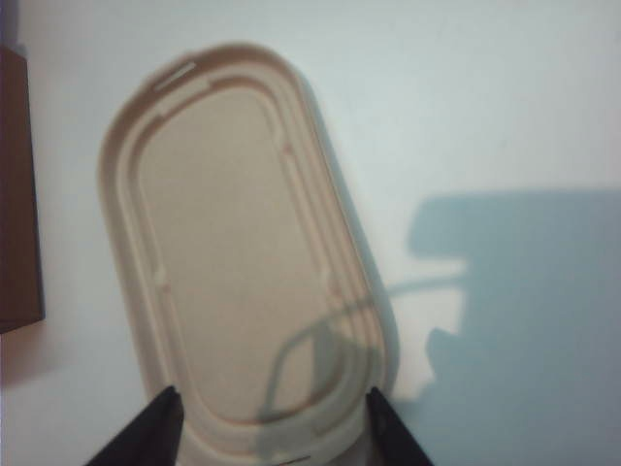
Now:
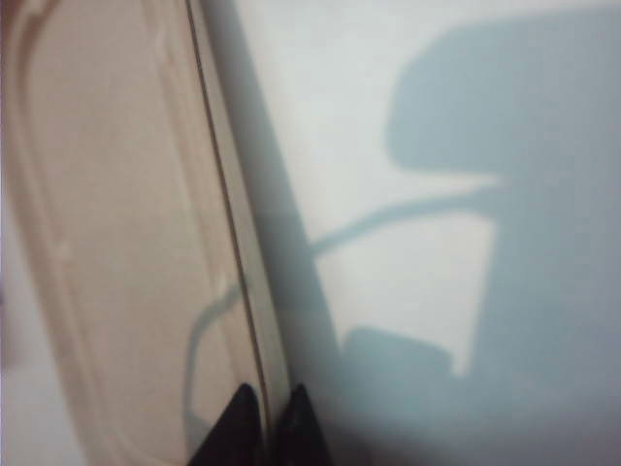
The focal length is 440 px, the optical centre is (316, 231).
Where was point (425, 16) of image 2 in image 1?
[401, 130]
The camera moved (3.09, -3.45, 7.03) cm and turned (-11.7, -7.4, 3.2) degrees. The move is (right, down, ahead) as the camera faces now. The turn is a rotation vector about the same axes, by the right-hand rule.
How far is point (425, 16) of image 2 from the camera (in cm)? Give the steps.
Same point in image 1: (401, 130)
Lens distortion: small
Corrected for the turn = (401, 130) rotated by (11.7, 7.4, -3.2) degrees = (462, 17)
Parallax in x = 462 − 425 = 37 px
Pixels from centre = 462 − 316 = 146 px
Depth = (focal length × move right − pixels from centre × move ahead) ÷ parallax = (440 × 3.09 − 146 × 7.03) ÷ 37 = (1359.6 − 1026.38) ÷ 37 = 333.22 ÷ 37 = 9.0 cm
